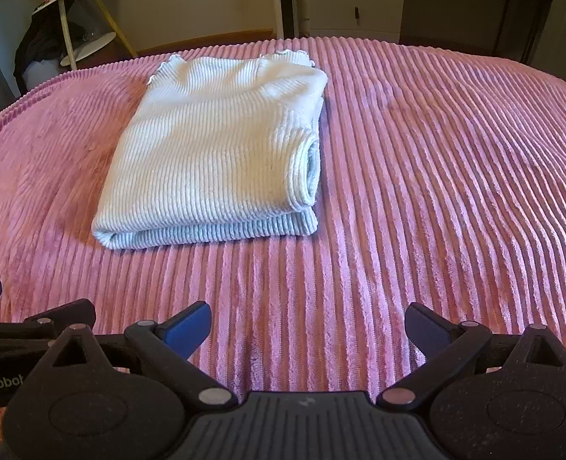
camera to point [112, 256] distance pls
around 26.4 cm
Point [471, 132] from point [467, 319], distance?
around 22.3 cm
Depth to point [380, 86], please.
around 36.8 cm
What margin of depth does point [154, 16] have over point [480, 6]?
around 32.1 cm
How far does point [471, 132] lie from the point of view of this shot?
around 30.3 cm
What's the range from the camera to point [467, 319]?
around 20.5 cm
